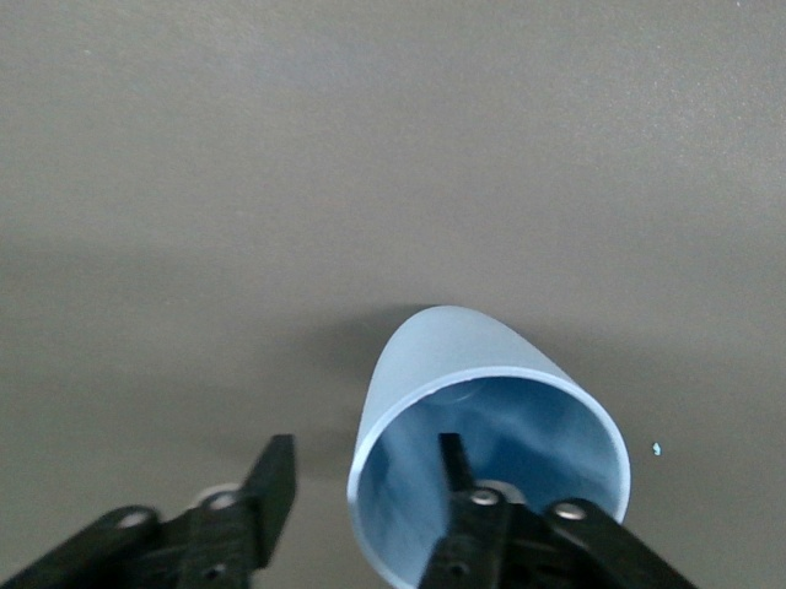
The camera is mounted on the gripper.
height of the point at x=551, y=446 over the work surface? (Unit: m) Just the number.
0.066
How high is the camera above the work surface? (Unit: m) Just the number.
0.214
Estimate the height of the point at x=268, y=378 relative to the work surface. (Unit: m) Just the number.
0.000
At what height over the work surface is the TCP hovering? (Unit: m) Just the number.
0.071
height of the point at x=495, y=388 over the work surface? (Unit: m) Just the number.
0.021
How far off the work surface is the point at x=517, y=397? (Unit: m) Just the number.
0.035
